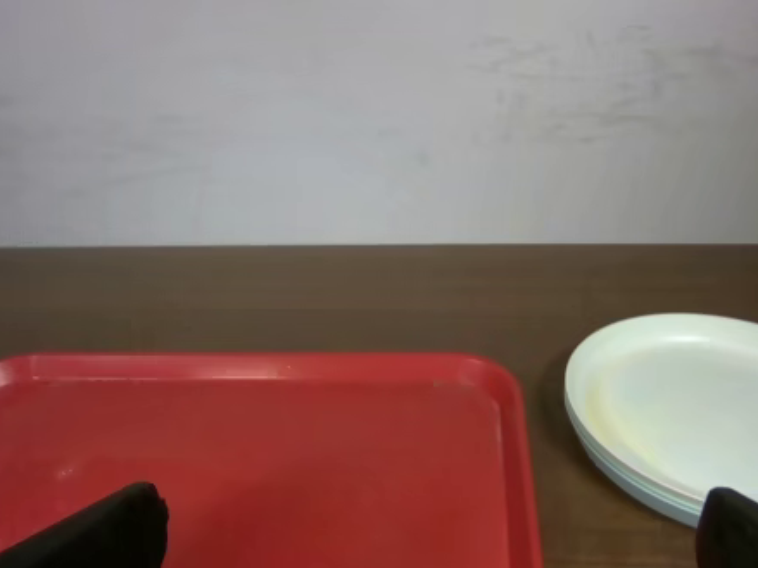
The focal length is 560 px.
How far is the red tray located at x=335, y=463 from my fingertips? Tell me briefly.
Answer: The red tray sits 25.5 cm from the gripper's fingertips.
